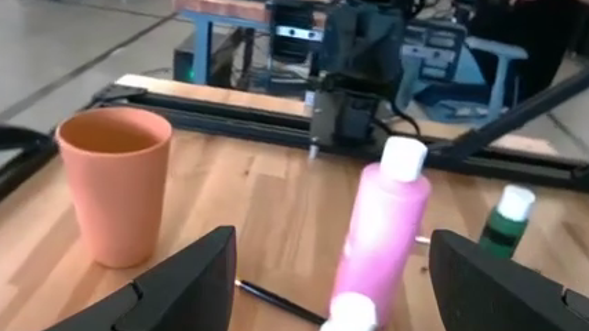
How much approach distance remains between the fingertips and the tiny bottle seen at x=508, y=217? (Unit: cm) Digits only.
27.0
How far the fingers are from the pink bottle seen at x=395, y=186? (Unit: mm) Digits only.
201
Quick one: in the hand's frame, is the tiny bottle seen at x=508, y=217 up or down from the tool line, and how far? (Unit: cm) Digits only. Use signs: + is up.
-11.4
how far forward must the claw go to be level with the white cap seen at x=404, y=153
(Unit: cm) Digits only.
19.0
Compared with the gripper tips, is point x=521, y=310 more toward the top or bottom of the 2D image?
bottom
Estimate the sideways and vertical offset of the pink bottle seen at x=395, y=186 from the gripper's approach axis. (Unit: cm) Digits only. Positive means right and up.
(+5.7, -5.3)
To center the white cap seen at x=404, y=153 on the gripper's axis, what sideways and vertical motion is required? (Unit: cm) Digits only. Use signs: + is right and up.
(+6.2, -3.1)
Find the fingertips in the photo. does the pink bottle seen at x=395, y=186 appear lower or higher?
higher
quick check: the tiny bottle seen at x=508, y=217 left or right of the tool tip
right
